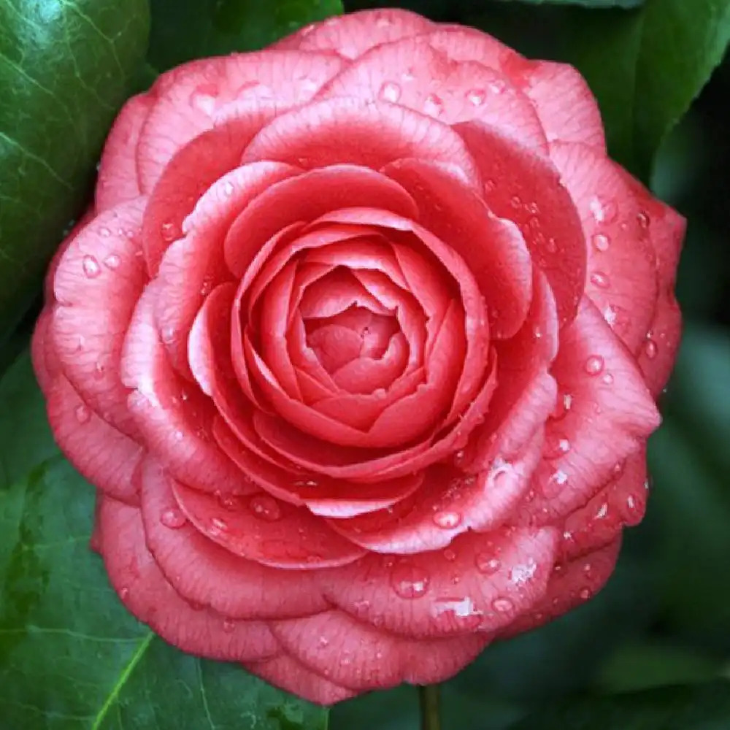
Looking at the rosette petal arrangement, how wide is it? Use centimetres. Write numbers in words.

Nine centimetres

